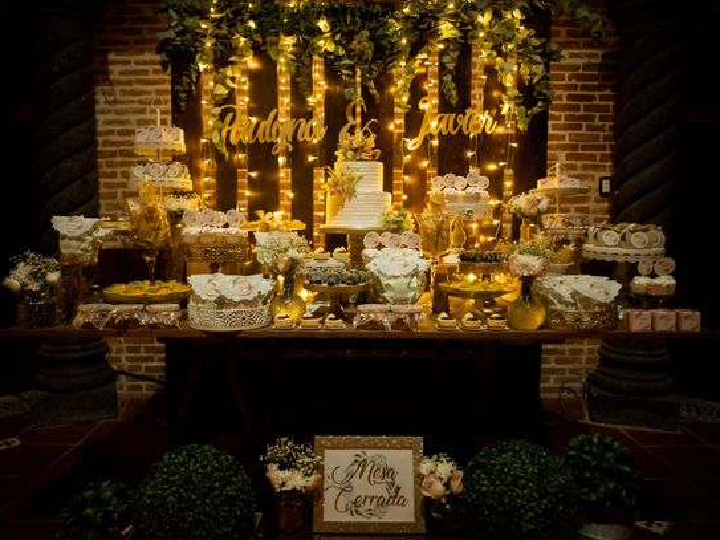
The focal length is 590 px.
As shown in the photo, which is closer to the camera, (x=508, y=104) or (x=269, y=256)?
(x=269, y=256)

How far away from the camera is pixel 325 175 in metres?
5.92

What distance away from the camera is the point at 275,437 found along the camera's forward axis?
12.9 ft

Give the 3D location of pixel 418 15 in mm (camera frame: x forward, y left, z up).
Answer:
(5229, -513, 2242)

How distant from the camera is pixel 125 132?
5.76 m

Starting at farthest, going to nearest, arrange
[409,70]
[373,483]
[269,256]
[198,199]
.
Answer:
[409,70] → [198,199] → [269,256] → [373,483]

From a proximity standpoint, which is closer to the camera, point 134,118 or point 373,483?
point 373,483

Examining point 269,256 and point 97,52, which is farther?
point 97,52

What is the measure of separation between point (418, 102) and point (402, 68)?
1.22 feet

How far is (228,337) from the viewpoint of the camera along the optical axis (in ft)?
11.0

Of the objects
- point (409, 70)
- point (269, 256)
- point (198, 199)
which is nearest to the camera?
point (269, 256)

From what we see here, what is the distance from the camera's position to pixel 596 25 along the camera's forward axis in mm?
5219

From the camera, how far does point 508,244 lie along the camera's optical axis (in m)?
4.85

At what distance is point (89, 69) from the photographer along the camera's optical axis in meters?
5.11

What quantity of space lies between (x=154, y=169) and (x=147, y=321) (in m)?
1.60

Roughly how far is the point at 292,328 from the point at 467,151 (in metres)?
3.30

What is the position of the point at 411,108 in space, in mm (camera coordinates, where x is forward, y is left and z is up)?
(5963, -520, 1627)

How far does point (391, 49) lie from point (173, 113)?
2.22 m

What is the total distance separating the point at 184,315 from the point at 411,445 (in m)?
1.61

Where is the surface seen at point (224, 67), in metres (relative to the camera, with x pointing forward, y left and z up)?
(5.68, 1.30, 1.95)

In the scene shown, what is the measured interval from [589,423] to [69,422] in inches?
182

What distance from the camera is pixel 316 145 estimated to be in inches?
234

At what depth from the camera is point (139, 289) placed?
3.67 meters
